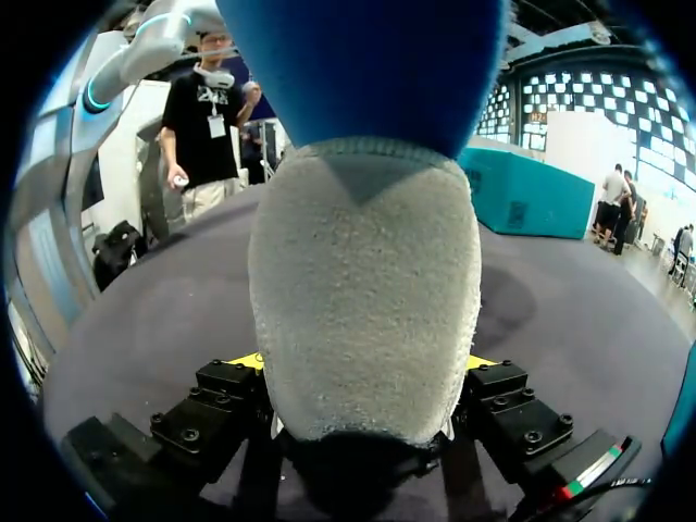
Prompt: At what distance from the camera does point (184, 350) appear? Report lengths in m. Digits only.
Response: 0.129

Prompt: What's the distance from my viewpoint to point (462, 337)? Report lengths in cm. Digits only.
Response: 5.5

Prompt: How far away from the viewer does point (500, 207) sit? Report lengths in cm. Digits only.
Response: 32.2

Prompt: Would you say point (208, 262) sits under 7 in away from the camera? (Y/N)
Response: N

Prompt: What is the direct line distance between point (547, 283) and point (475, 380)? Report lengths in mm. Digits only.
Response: 231

